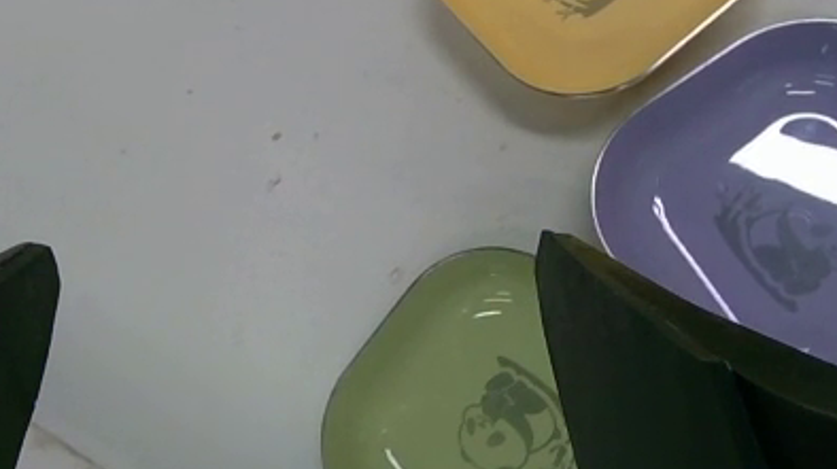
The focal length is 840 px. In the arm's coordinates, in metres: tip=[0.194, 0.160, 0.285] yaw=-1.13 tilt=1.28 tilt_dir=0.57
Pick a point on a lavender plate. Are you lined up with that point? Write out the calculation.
Lavender plate: pixel (804, 185)
Going straight down, the gripper lands at: (557, 388)
Error right in the picture ~ 0.112 m
Error up in the picture ~ 0.076 m
Picture right, in the arm's axes = (cos(yaw), sin(yaw)) = (cos(-1.13), sin(-1.13)) = (0.427, -0.904)
Picture up, in the arm's axes = (-sin(yaw), cos(yaw)) = (0.904, 0.427)
Move = error right * picture right + error up * picture up = 0.112 * (0.427, -0.904) + 0.076 * (0.904, 0.427) = (0.117, -0.069) m
Goal = tip + move = (0.194, 0.160) + (0.117, -0.069) = (0.311, 0.091) m
Distance to move = sqrt(0.117**2 + (-0.069)**2) = 0.136 m
Lined up (within 0.02 m)? 0.136 >= 0.02, so no
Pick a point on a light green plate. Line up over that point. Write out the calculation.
Light green plate: pixel (445, 448)
Going straight down, the gripper lands at: (557, 388)
Error right in the picture ~ -0.051 m
Error up in the picture ~ -0.024 m
Picture right, in the arm's axes = (cos(yaw), sin(yaw)) = (cos(-1.13), sin(-1.13)) = (0.427, -0.904)
Picture up, in the arm's axes = (-sin(yaw), cos(yaw)) = (0.904, 0.427)
Move = error right * picture right + error up * picture up = -0.051 * (0.427, -0.904) + (-0.024) * (0.904, 0.427) = (-0.043, 0.036) m
Goal = tip + move = (0.194, 0.160) + (-0.043, 0.036) = (0.151, 0.196) m
Distance to move = sqrt((-0.043)**2 + 0.036**2) = 0.056 m
Lined up to begin with (within 0.02 m)? 0.056 >= 0.02, so no
